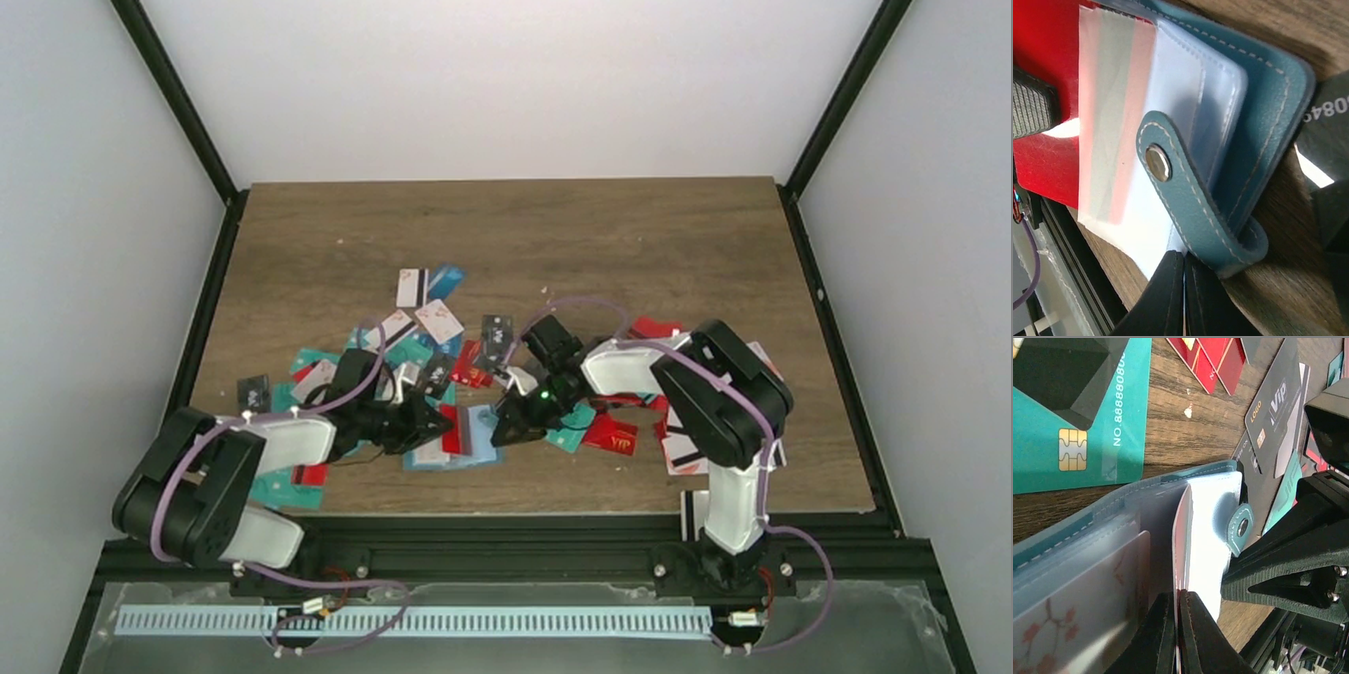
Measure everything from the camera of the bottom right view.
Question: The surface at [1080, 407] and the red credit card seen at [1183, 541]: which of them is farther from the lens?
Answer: I think the red credit card seen at [1183, 541].

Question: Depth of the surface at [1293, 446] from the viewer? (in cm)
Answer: It's about 24.2 cm away.

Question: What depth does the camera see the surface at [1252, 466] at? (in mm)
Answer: Estimated at 178 mm.

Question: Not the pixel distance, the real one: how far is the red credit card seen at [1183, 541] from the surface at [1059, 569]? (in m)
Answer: Roughly 0.051 m in a straight line.

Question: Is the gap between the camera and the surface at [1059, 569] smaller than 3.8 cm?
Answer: No

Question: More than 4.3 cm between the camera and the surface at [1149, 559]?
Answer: Yes

